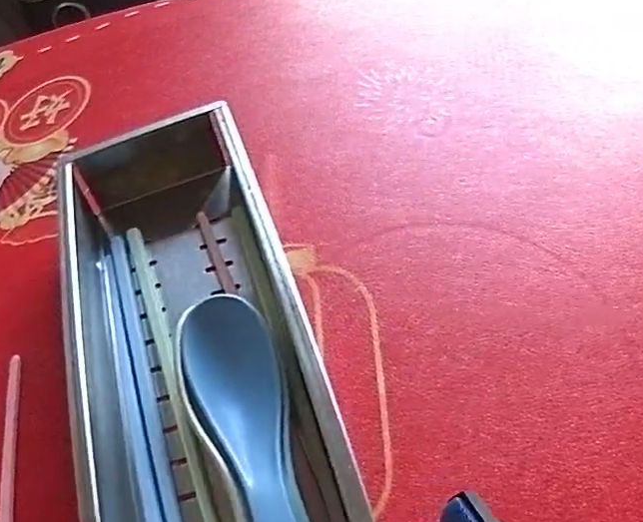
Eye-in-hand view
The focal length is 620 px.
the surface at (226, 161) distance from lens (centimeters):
31
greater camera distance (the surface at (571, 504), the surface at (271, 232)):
surface at (271, 232)
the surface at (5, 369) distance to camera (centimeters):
28
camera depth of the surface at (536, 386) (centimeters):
24
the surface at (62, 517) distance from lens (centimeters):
22
